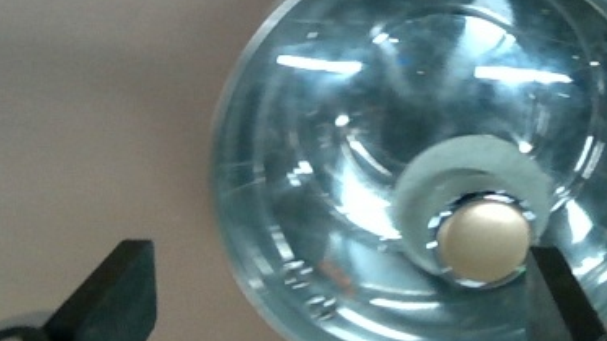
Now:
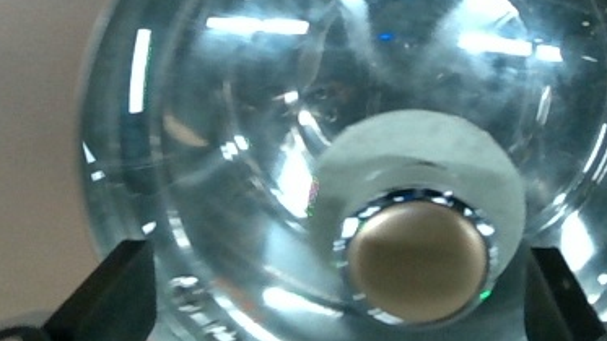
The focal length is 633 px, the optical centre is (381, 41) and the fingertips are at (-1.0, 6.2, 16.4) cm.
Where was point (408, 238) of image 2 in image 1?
[480, 225]
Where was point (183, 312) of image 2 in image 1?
[294, 289]
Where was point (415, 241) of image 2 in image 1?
[485, 226]
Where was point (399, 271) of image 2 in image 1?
[475, 248]
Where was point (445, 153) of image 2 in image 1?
[495, 165]
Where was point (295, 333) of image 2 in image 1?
[376, 301]
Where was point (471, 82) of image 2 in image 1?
[486, 104]
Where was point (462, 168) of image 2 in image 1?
[508, 175]
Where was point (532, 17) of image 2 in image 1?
[534, 51]
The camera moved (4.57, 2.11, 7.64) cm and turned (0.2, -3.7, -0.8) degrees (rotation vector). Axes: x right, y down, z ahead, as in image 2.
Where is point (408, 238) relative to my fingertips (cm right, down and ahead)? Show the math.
Same point in image 1: (480, 225)
Lens distortion: small
Corrected for the turn = (480, 225) rotated by (-0.2, 3.7, 0.8) degrees = (520, 231)
Shift in x = 520 − 408 = 112 px
Pixels from centre = 520 − 381 = 139 px
Depth = (focal length × move right − pixels from centre × move ahead) / shift = (633 × 4.57 − 139 × 7.64) / 112 = (2892.81 − 1061.96) / 112 = 1830.85 / 112 = 16.3 cm
Right of the camera = (x − centre x) × depth / focal length = (408 − 381) × 16.3 / 633 = 0.7 cm
Down from the camera = (y − centre y) × depth / focal length = (238 − 41) × 16.3 / 633 = 5.1 cm
Offset = (right, down, depth) − fingertips = (0.7, 5.1, 16.3) − (-1.0, 6.2, 16.4) = (1.7, -1.1, -0.1) cm
Is that point where the fingertips would close? maybe
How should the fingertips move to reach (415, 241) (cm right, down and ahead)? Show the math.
Same point in image 1: (485, 226)
Lens distortion: small
Corrected for the turn = (485, 226) rotated by (-0.2, 3.7, 0.8) degrees = (525, 233)
Shift in x = 525 − 415 = 110 px
Pixels from centre = 525 − 381 = 144 px
Depth = (focal length × move right − pixels from centre × move ahead) / shift = (633 × 4.57 − 144 × 7.64) / 110 = (2892.81 − 1100.16) / 110 = 1792.65 / 110 = 16.3 cm
Right of the camera = (x − centre x) × depth / focal length = (415 − 381) × 16.3 / 633 = 0.9 cm
Down from the camera = (y − centre y) × depth / focal length = (241 − 41) × 16.3 / 633 = 5.2 cm
Offset = (right, down, depth) − fingertips = (0.9, 5.2, 16.3) − (-1.0, 6.2, 16.4) = (1.9, -1.0, -0.1) cm
Is that point where the fingertips would close? maybe
